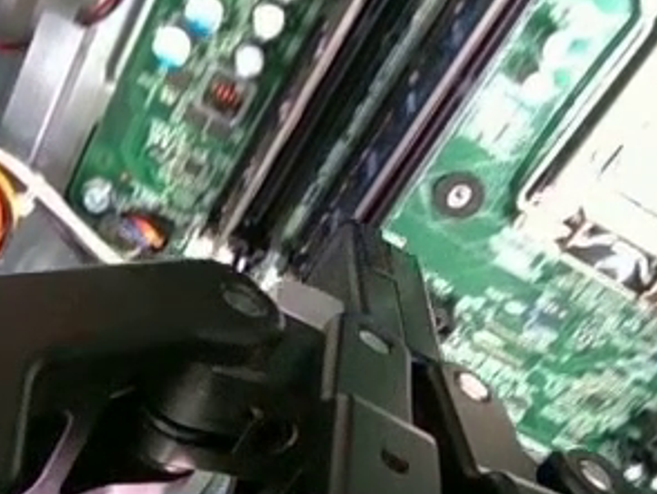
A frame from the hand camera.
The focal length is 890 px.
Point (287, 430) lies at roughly 4.5 in from the camera.
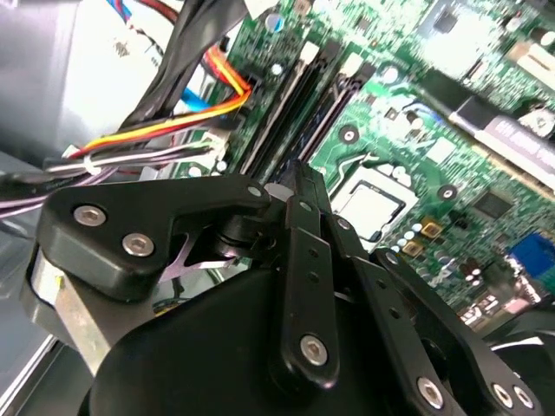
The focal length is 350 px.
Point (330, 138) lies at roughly 7.9 in from the camera.
